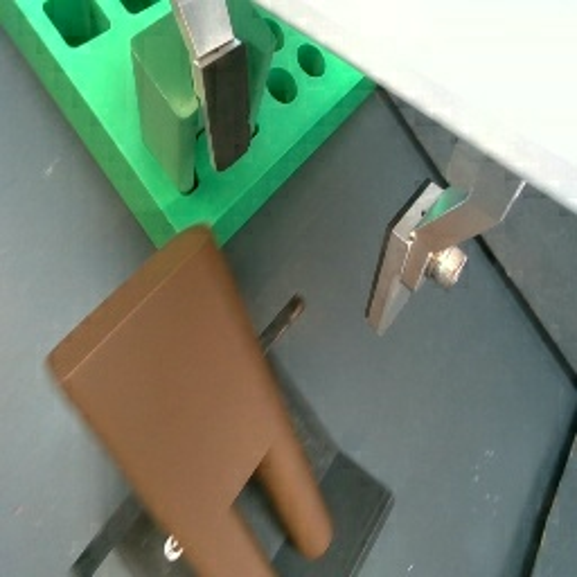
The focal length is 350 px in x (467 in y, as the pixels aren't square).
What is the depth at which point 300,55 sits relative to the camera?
9.95 inches

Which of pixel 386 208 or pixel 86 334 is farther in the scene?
pixel 386 208

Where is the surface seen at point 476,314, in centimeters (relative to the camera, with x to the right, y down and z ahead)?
(17.0, 1.7, 30.4)

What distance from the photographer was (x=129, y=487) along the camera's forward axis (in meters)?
0.194

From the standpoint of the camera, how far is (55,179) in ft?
0.724

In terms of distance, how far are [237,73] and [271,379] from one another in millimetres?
98

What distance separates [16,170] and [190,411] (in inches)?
7.14

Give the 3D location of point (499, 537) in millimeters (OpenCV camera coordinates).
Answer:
(161, 139, 258)

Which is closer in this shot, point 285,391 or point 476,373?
point 285,391

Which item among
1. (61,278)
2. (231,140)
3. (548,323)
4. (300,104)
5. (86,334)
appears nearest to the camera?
(86,334)

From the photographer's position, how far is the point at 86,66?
19.1 centimetres

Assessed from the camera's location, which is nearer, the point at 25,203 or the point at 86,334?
the point at 86,334

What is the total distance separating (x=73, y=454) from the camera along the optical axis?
189 millimetres

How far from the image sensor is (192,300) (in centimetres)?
12.0

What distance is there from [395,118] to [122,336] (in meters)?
0.302

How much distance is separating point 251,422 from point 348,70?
0.203 m

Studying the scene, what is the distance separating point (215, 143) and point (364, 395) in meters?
0.169

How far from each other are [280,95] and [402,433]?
202mm

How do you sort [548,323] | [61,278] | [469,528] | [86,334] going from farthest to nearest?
1. [548,323]
2. [469,528]
3. [61,278]
4. [86,334]

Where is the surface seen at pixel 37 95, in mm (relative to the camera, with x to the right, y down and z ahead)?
(-161, -95, 230)

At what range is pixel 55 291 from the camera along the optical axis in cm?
20.5

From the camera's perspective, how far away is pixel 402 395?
26.1cm

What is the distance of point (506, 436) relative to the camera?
283mm
